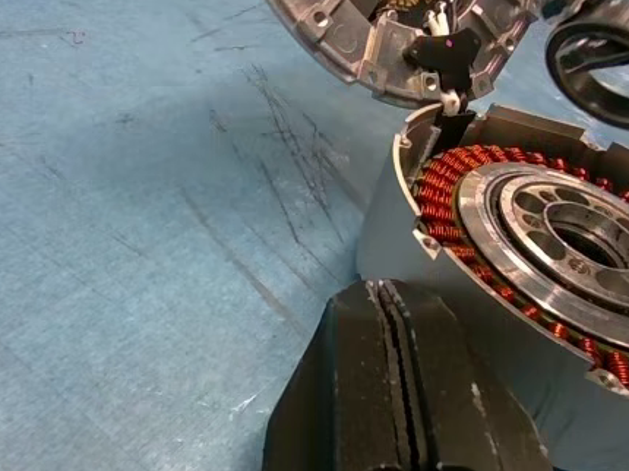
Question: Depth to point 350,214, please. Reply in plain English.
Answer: Looking through the camera, point 350,214 is about 14 centimetres away.

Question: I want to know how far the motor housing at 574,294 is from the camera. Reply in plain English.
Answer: In camera coordinates, the motor housing at 574,294 has a depth of 10 centimetres.

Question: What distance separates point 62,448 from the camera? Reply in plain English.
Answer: Point 62,448 lies at roughly 8 centimetres from the camera.

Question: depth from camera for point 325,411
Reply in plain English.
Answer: From the lens, point 325,411 is about 6 centimetres away.

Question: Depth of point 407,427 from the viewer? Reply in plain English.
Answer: Seen from the camera, point 407,427 lies at a depth of 6 centimetres.

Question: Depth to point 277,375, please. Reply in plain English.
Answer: Point 277,375 is at a depth of 10 centimetres.

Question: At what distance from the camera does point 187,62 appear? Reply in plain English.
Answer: The z-distance from the camera to point 187,62 is 17 centimetres.

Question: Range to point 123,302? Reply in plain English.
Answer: The camera's distance to point 123,302 comes out to 10 centimetres.

